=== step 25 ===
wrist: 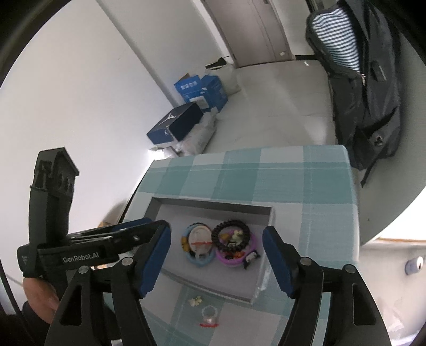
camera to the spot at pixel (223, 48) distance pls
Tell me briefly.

That's 170.4 centimetres.

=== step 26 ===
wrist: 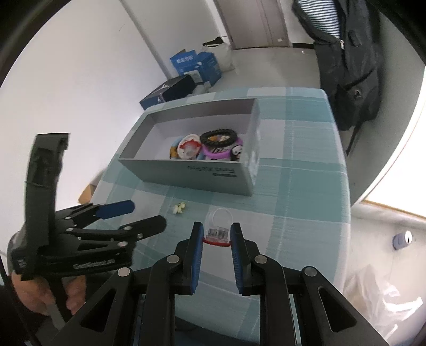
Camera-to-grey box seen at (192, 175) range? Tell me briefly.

That's 17.2 centimetres.

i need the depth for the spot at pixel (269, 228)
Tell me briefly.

I'd estimate 15.5 centimetres.

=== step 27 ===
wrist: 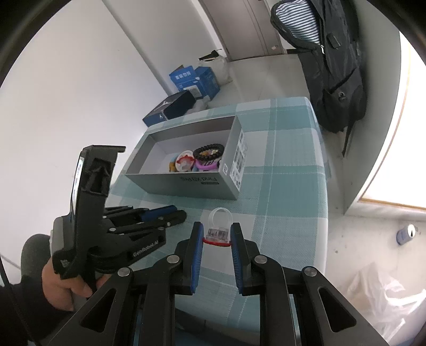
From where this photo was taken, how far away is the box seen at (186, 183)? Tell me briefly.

Roughly 20.7 centimetres from the viewpoint.

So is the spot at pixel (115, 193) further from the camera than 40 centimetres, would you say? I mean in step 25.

yes

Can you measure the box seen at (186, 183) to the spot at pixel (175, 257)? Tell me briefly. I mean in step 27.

~13.5 centimetres

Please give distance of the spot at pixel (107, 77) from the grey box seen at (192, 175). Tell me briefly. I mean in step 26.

approx 109.8 centimetres

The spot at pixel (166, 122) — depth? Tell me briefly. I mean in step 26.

Looks like 24.8 centimetres.

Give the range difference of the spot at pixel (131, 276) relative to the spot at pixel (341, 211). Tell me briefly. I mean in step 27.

Approximately -42.9 centimetres.

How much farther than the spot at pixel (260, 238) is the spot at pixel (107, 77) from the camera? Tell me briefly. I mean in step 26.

55.5 centimetres farther.

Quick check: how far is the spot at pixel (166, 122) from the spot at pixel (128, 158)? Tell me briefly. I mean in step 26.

Approximately 8.5 centimetres.

